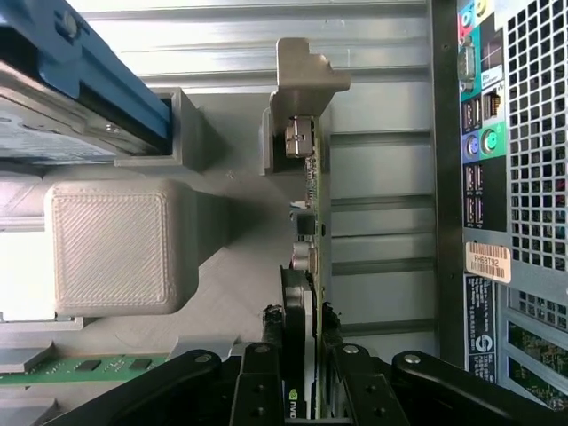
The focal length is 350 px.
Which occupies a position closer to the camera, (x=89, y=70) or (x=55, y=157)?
(x=89, y=70)

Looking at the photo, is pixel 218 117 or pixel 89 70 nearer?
pixel 89 70

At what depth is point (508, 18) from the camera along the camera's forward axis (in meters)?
0.159

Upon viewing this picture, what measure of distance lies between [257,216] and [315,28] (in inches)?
4.77

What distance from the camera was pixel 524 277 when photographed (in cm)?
15.6

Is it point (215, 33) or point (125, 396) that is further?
point (215, 33)

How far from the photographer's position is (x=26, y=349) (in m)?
0.202

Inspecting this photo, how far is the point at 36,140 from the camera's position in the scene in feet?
0.437

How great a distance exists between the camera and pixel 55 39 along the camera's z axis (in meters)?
0.079

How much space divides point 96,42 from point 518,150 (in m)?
0.171

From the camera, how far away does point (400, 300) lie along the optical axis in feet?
0.724

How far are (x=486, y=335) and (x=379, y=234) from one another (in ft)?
0.280

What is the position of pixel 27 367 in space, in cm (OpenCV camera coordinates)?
(-13.8, 8.1, 18.6)

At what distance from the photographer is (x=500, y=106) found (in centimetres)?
16.7

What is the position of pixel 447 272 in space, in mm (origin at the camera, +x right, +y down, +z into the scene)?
(97, 33, 205)

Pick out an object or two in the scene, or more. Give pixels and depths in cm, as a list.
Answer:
- gpu (310, 222): 14.5 cm

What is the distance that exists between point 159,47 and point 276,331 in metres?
0.184

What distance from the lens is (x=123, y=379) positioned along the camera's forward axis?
0.184 metres
